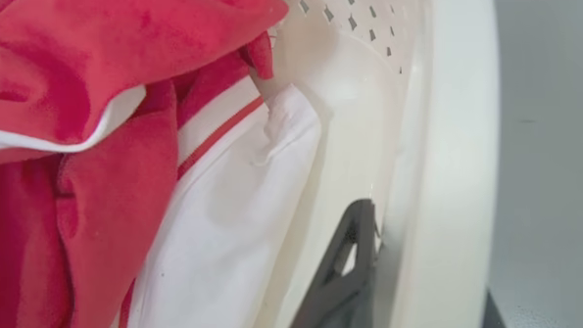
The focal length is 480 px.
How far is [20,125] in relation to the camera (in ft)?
0.528

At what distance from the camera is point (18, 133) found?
160 mm

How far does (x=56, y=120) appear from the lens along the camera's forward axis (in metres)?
0.166

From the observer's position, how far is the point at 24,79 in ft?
0.539
